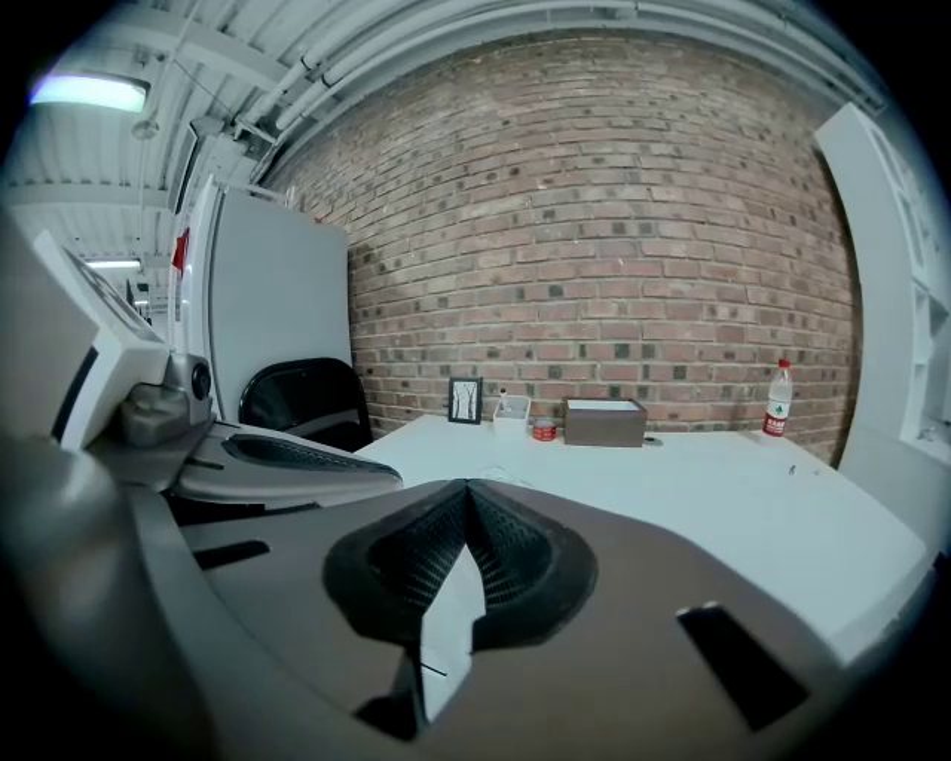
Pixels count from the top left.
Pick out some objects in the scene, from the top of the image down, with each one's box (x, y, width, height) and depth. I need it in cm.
- black chair: [239, 358, 134, 94], 63.4 cm
- black picture frame: [447, 378, 36, 47], 71.4 cm
- white container: [493, 395, 37, 43], 62.5 cm
- brown box: [565, 398, 83, 49], 48.9 cm
- red tin can: [532, 419, 24, 22], 54.9 cm

